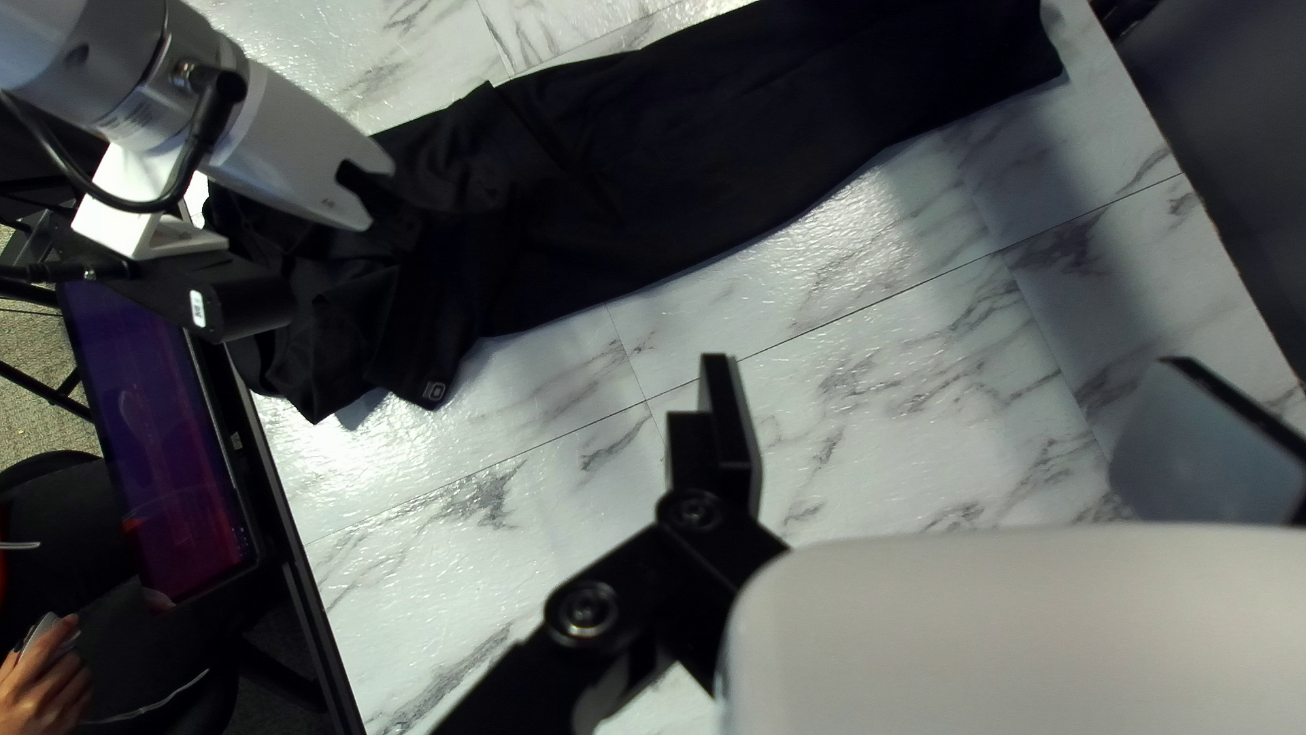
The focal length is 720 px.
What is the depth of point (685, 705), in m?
0.55
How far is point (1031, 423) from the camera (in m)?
0.55
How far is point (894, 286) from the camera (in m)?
0.57
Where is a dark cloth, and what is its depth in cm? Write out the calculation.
Pixel: (605, 169)
Opposite edges: (590, 60), (673, 274)
Apparent size = sqrt((673 - 590)**2 + (274 - 60)**2) = 230 px
Actual size ~ 19.7 cm
Depth = focal length * actual size / apparent size = 720 * 19.7 / 230 = 61.7 cm
